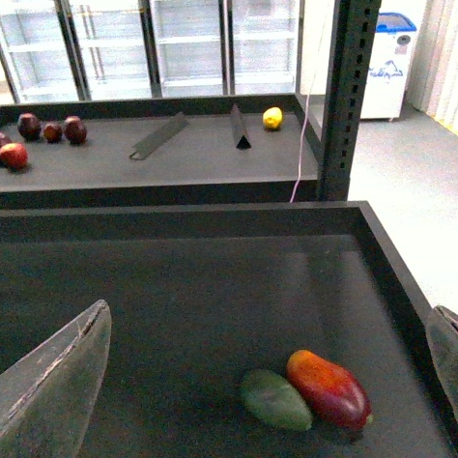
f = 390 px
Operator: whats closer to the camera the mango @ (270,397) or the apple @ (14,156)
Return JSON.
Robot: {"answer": "mango"}
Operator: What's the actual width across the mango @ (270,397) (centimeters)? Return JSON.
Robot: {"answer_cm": 5.7}
